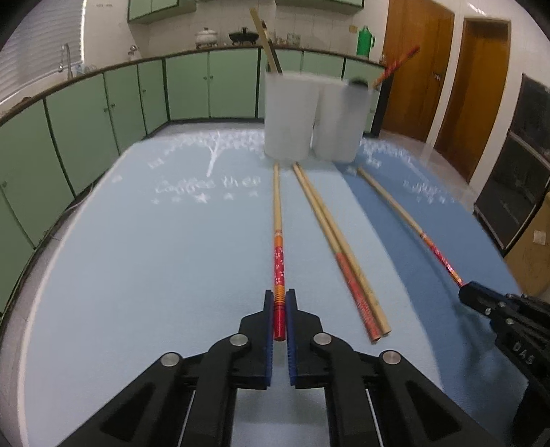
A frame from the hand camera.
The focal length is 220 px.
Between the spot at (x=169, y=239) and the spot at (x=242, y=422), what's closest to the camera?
the spot at (x=242, y=422)

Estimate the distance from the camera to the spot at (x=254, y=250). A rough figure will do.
approx. 0.19 meters

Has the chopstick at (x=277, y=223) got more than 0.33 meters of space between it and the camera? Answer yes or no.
no

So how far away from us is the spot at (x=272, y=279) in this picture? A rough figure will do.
approx. 0.17 meters

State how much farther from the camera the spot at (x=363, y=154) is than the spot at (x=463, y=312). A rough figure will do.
approx. 0.22 meters

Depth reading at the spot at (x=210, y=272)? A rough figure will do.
approx. 0.17 meters

